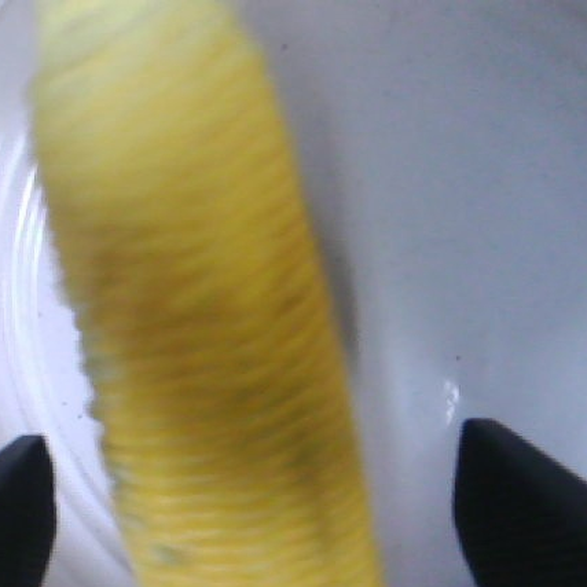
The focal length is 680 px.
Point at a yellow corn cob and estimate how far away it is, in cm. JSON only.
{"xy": [194, 281], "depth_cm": 10.6}
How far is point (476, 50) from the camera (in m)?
0.119
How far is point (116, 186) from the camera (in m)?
0.104
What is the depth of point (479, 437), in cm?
11.0
